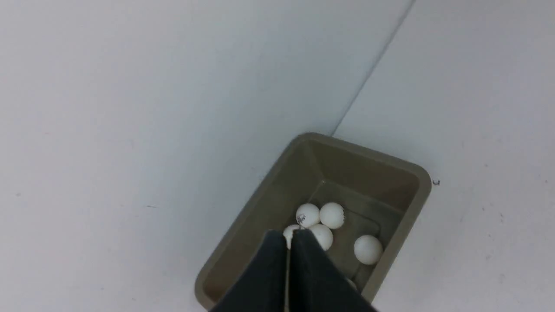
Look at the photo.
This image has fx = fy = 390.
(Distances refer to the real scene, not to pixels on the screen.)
Input: Please compute the straight-line distance between the spot at pixel <9, 184> and the spot at pixel <223, 102>. A rough figure will do. Tell me briefly.
Output: Looks like 9 inches.
Input: I need the depth offset of the spot at pixel <366, 112> relative to the spot at pixel <21, 206>, please. A rough figure will do. Tell me briefly.
Output: Roughly 15 inches farther from the camera.
Input: Along the viewing direction, how far away is the spot at pixel <374, 89>? A rough figure will do. Answer in a sentence.
Output: I'd estimate 28 inches.
Input: Out of the spot at pixel <134, 205> and the spot at pixel <9, 184>, which one is the farther away? Answer in a sentence.
Output: That's the spot at pixel <134, 205>.
Input: how much farther is the spot at pixel <353, 83> compared to the spot at pixel <223, 102>
A rough figure will do. Answer in a sentence.
Output: My estimate is 8 inches.
Input: Estimate the real-world distance between the spot at pixel <366, 112> and the spot at pixel <21, 206>. A rough figure will do. Tell me briefly.
Output: Somewhere around 22 inches.
Input: dist the spot at pixel <353, 83> to the spot at pixel <134, 205>? A rough figure will do. Tell me briefly.
Output: Approximately 16 inches.
